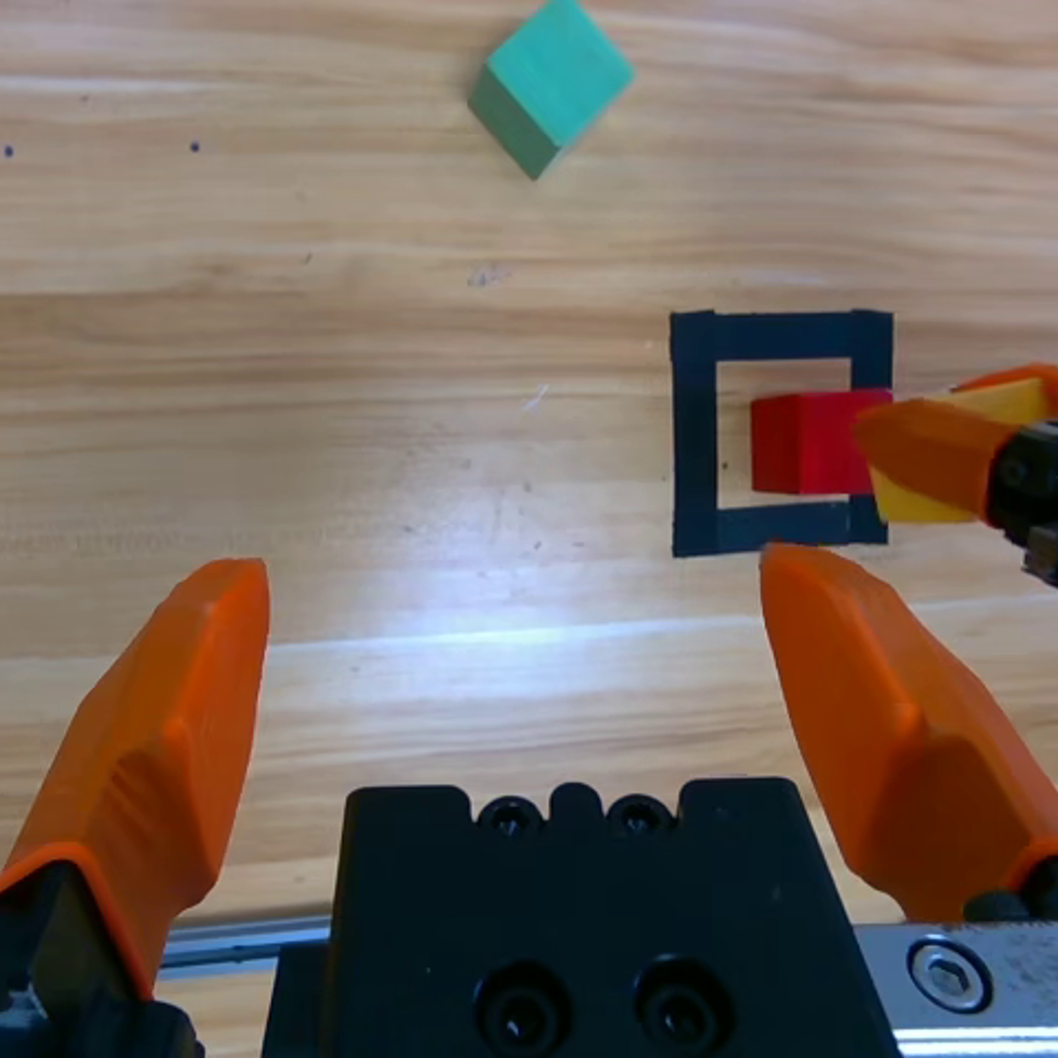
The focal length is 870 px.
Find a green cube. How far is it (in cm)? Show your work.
Pixel: (552, 84)
Endpoints: (504, 39), (590, 125)
Span in pixels = √((590 − 504)² + (125 − 39)²) = 122 px
Real span ≈ 4.2 cm
Depth = focal length × real span ÷ span in pixels = 870 × 4.2 ÷ 122 = 30.0 cm
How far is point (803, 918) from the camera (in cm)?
6.8
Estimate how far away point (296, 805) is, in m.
0.36
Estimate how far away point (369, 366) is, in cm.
34.6
